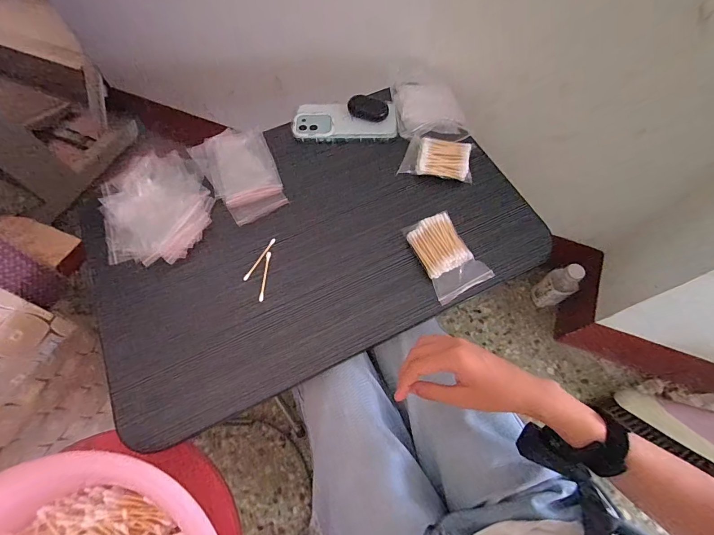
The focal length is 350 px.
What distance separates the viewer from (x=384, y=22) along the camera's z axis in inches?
23.69

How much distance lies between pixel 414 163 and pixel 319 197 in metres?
0.149

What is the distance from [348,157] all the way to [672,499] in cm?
52.5

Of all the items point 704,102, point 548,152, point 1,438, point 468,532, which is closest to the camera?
point 468,532

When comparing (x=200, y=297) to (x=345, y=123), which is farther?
(x=345, y=123)

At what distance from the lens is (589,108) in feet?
2.258

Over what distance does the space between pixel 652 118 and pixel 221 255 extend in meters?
0.688

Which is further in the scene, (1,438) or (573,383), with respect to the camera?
(573,383)

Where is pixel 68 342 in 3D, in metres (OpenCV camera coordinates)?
(-0.500, 0.130, 0.612)

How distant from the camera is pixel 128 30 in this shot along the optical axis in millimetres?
902

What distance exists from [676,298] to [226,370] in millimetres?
767

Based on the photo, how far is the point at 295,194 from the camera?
516mm

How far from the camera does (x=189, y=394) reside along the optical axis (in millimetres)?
401

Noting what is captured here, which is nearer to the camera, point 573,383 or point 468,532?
point 468,532

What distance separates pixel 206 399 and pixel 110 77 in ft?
3.616

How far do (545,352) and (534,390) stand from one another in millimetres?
664

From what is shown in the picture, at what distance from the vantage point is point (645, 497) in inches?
12.55

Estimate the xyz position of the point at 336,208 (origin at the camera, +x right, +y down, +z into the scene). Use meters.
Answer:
(-0.029, -0.085, 0.509)

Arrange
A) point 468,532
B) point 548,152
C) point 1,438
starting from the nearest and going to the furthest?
1. point 468,532
2. point 1,438
3. point 548,152

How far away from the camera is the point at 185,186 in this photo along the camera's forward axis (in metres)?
0.506

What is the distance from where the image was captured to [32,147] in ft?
3.139

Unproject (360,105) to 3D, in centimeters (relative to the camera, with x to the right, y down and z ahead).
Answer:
(0.5, -26.0, 56.5)

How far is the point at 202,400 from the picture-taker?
0.401 m
